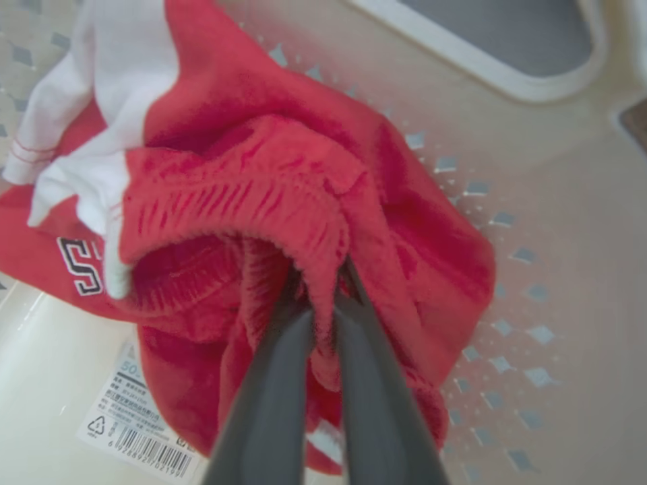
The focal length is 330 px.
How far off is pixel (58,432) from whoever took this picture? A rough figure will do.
18 cm

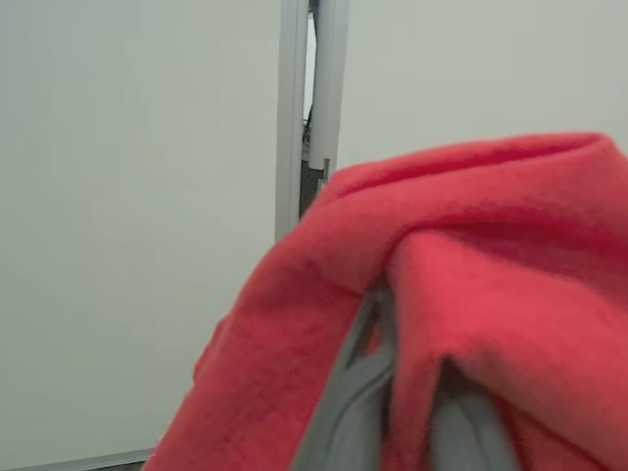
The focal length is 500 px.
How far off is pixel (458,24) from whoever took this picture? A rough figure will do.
62 cm

